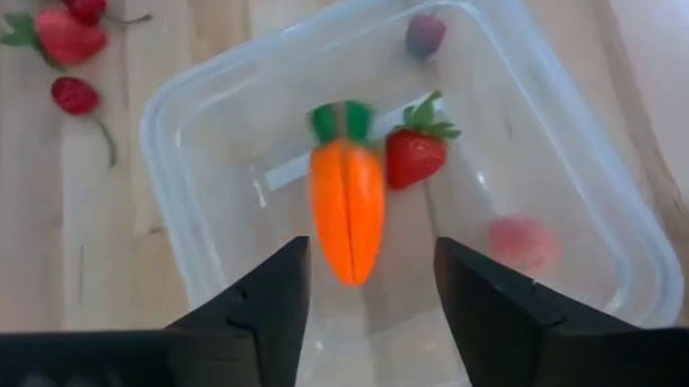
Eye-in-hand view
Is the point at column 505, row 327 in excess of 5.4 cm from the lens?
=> Yes.
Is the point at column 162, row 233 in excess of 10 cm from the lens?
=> Yes.
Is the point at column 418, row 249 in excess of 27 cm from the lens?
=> No.
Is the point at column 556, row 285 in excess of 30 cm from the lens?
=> No.
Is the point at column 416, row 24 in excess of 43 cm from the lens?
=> No.
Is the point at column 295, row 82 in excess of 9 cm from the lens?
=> Yes.
